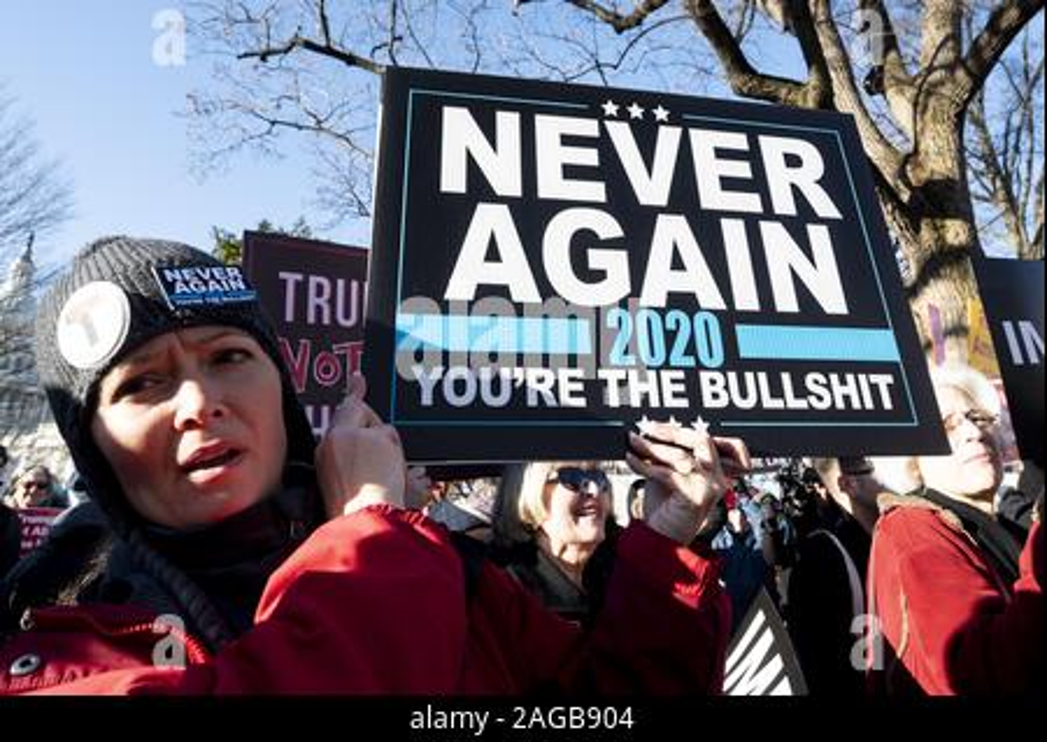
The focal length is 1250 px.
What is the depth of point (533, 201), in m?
1.652
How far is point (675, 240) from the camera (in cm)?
168.1
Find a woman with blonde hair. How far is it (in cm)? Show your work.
Position in the image: (557, 533)
Endpoints: (543, 461), (578, 622)
Span in pixels = √((578 - 543)² + (622 - 461)²) = 165 px
Real span ≈ 33.6 cm
Distance from the camera = focal length × real span / span in pixels = 1250 × 33.6 / 165 = 254.5 cm
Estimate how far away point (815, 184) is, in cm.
175.5
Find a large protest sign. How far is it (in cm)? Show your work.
Position in the image: (631, 275)
Endpoints: (375, 233), (910, 322)
Span in pixels = √((910 - 375)² + (322 - 233)²) = 542 px
Real span ≈ 71.7 cm
Distance from the camera = focal length × real span / span in pixels = 1250 × 71.7 / 542 = 165.4 cm
